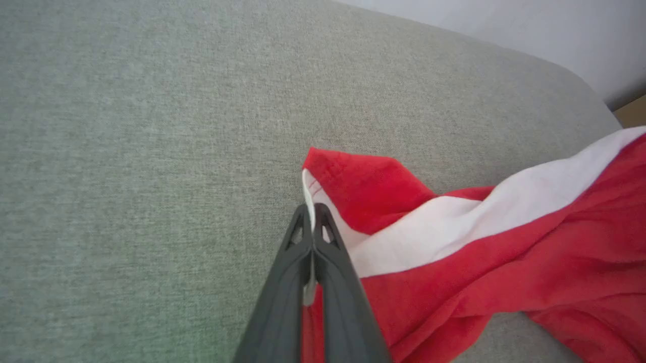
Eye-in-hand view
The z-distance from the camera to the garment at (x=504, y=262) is 13.0 centimeters.
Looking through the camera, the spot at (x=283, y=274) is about 6.8 centimeters away.
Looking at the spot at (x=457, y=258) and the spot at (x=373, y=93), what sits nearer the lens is the spot at (x=457, y=258).
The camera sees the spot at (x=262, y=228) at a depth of 12.3 centimeters.
